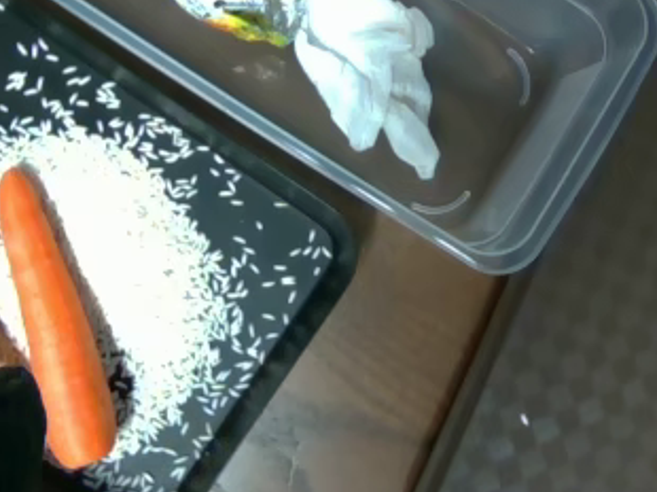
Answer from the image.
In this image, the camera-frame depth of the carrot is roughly 312 mm.
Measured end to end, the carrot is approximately 141 mm.
